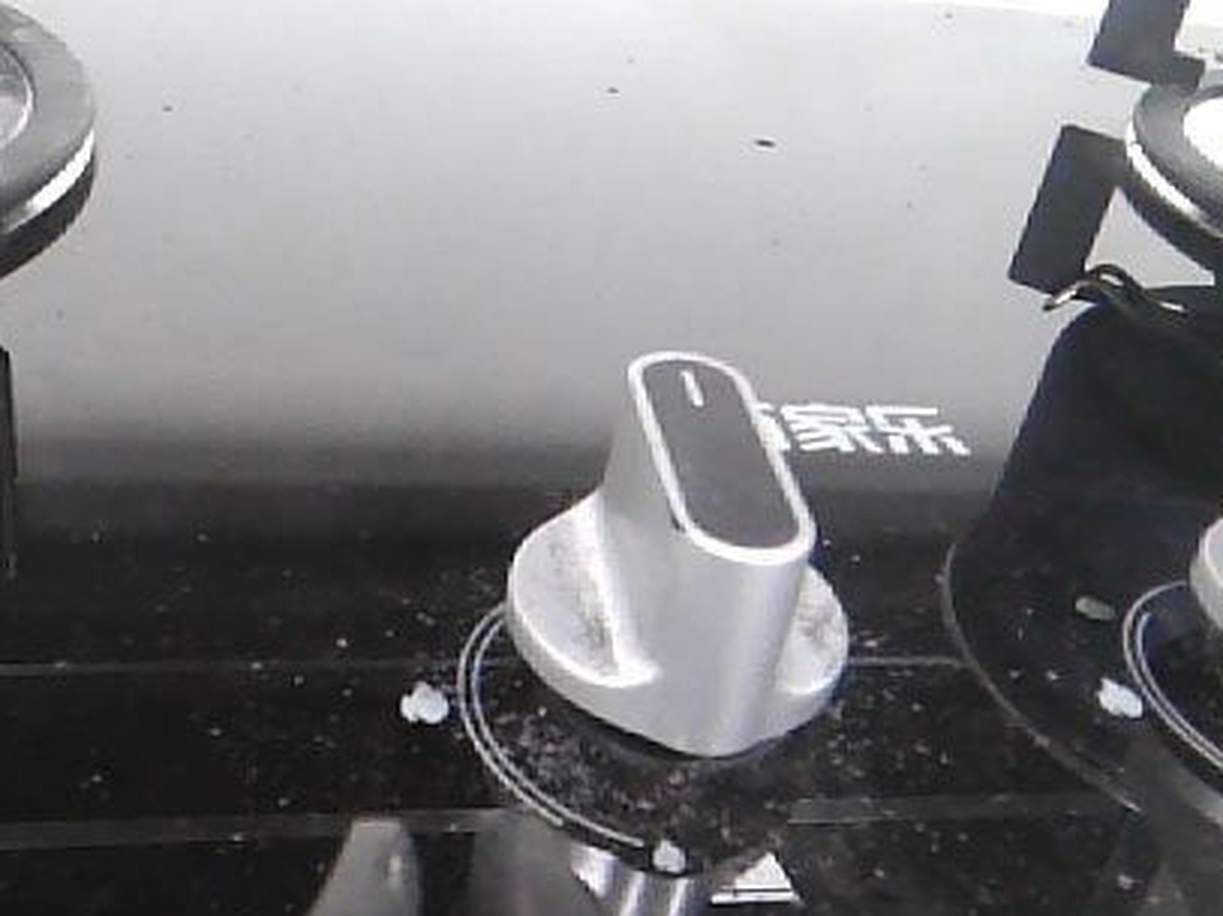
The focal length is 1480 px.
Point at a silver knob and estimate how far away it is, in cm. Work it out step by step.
Position in the image: (674, 572)
Opposite edges: (611, 725), (782, 443)
Size in pixels = √((782 − 611)² + (725 − 443)²) = 330 px
Actual size ≈ 3.9 cm
Depth = focal length × actual size / size in pixels = 1480 × 3.9 / 330 = 17.5 cm
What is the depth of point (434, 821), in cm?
17.5
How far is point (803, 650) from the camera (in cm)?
17.8
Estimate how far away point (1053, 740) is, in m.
0.20
